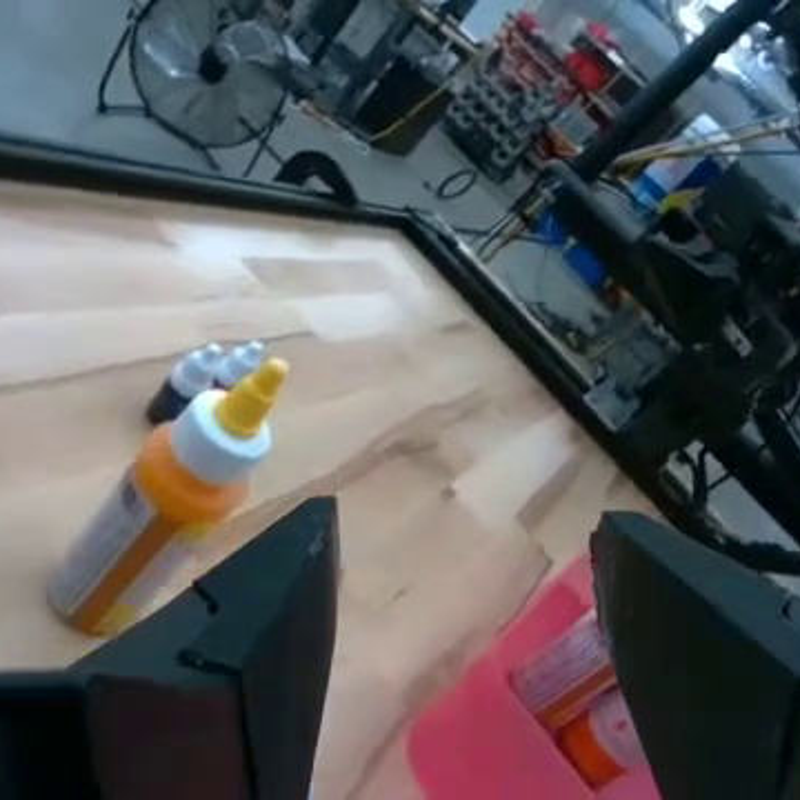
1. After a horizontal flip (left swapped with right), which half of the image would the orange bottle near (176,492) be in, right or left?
right
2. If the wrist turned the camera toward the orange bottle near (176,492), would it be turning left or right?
left
